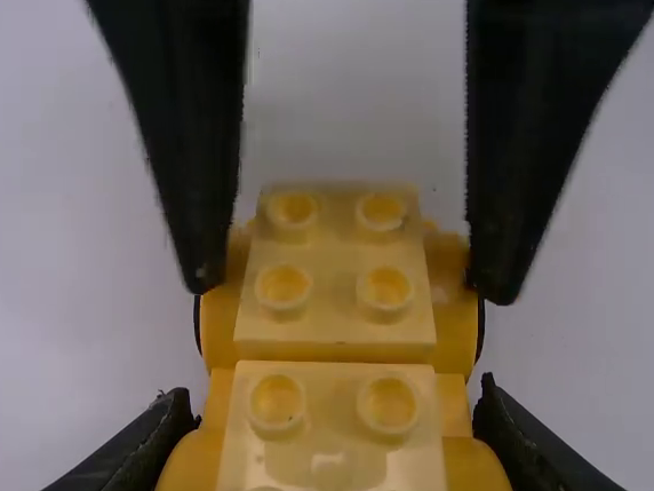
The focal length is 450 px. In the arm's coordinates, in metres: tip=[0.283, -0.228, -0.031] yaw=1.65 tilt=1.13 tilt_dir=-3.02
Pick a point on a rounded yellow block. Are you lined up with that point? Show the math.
Rounded yellow block: pixel (331, 470)
Where the gripper would land if it went straight down: (325, 416)
Error right in the image ≈ 0.004 m
Error up in the image ≈ -0.017 m
Image right, in the arm's axes = (cos(yaw), sin(yaw)) = (cos(1.65), sin(1.65)) = (-0.079, 0.997)
Image up, in the arm's axes = (-sin(yaw), cos(yaw)) = (-0.997, -0.079)
Move = error right × image right + error up × image up = 0.004 × (-0.079, 0.997) + (-0.017) × (-0.997, -0.079) = (0.017, 0.005) m
New position = tip + move = (0.283, -0.228) + (0.017, 0.005) = (0.300, -0.223) m
Length of the move = √(0.017² + 0.005²) = 0.018 m
Lined up (within 0.02 m)? 0.018 < 0.02, so yes
